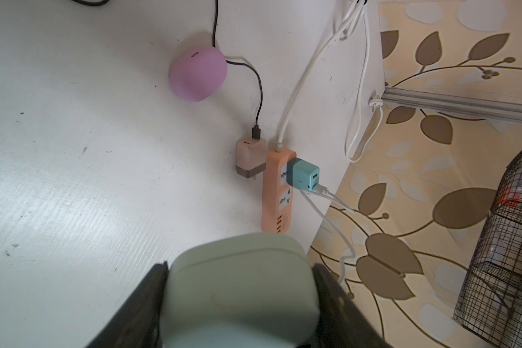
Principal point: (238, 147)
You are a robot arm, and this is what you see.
Please state where the pink pod is relative to the camera as three numbers (x, y, z) in millimetres, using axes x right, y down, z forward.

(-37, -68, 208)

Compute the position of the orange power strip relative to the camera in millimetres. Axis convention: x right, y down, z forward.

(62, 63, 362)

